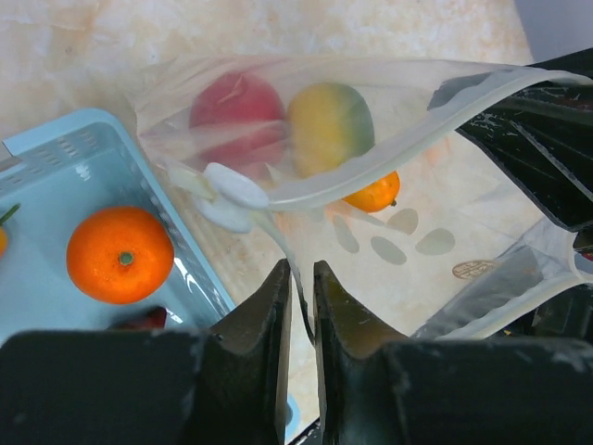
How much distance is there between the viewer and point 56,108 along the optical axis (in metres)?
0.297

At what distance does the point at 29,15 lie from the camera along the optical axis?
0.288 m

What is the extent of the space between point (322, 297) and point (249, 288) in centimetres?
27.7

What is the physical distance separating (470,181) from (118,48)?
1.436 feet

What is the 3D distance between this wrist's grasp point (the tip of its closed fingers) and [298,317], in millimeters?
258

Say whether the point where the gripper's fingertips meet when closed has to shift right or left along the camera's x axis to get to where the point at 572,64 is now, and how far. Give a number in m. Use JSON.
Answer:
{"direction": "right", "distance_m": 0.088}

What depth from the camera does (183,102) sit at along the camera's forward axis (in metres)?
0.319

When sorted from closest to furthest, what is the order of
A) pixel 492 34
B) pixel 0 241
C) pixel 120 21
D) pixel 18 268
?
pixel 0 241
pixel 18 268
pixel 120 21
pixel 492 34

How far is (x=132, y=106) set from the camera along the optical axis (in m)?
0.320

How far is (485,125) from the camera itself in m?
0.145

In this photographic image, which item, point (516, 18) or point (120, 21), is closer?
point (120, 21)

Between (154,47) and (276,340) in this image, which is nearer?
(276,340)

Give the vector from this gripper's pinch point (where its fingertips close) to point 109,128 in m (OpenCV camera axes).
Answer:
(-0.133, -0.084, 0.098)

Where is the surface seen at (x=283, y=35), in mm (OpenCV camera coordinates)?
(-19, -194, 374)

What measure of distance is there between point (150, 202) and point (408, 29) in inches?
14.24

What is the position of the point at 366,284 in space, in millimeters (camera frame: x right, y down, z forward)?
(77, 72, 426)

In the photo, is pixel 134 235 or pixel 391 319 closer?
pixel 134 235

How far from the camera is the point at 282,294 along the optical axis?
4.18 inches

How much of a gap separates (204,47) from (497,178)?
1.369ft

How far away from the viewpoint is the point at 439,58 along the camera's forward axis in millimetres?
459

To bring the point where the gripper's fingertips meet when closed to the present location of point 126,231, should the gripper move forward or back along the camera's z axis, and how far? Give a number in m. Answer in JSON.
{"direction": "forward", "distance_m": 0.119}

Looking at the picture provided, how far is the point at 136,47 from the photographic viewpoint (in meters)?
0.320

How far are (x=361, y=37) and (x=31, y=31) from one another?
12.50 inches

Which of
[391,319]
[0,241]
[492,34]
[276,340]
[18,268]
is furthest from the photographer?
[492,34]

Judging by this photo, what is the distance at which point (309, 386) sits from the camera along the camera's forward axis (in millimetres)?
402

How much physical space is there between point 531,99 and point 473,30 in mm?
448

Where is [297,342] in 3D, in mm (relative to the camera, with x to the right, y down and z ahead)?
(-4, 130, 394)
